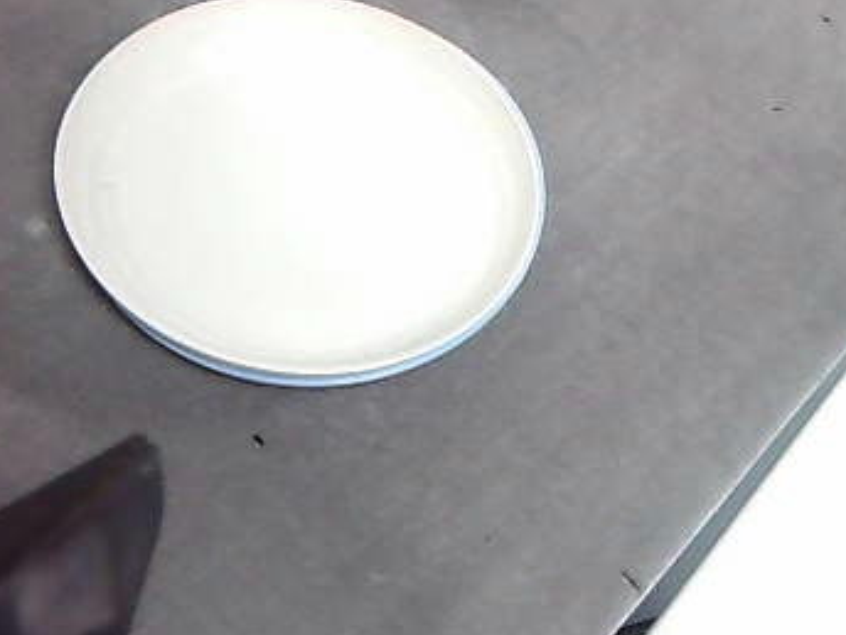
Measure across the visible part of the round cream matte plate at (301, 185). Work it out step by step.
Actual size ≈ 20.9 cm
Edges: (57, 189), (542, 189)
Size in pixels = 542 - 57 = 485 px
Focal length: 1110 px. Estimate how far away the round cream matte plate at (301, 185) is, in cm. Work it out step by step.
Distance from the camera = focal length * actual size / size in pixels = 1110 * 20.9 / 485 = 47.8 cm
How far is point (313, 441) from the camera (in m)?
0.452
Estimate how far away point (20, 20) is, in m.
0.533
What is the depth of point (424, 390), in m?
0.474
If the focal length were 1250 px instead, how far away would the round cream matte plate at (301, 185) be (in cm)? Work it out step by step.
Distance from the camera = focal length * actual size / size in pixels = 1250 * 20.9 / 485 = 53.9 cm
